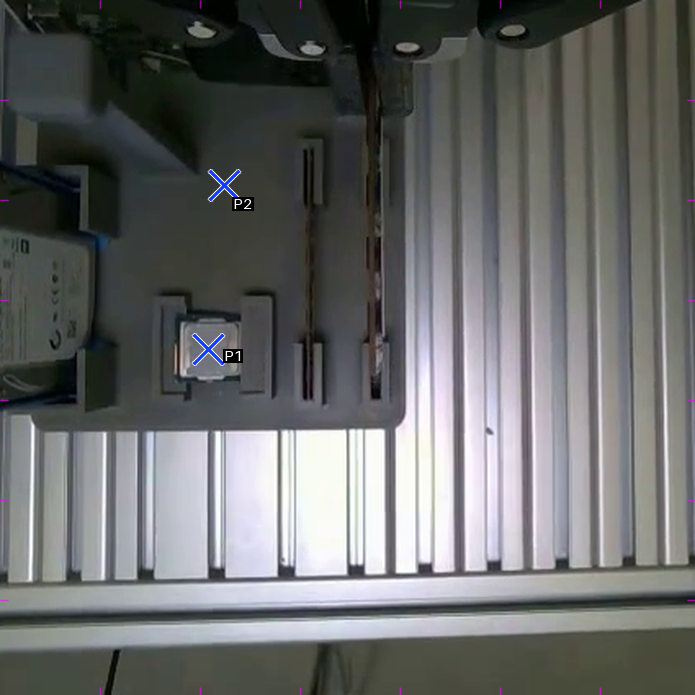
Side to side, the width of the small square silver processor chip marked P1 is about 3.3 cm.
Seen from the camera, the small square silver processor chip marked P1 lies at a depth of 35.2 cm.
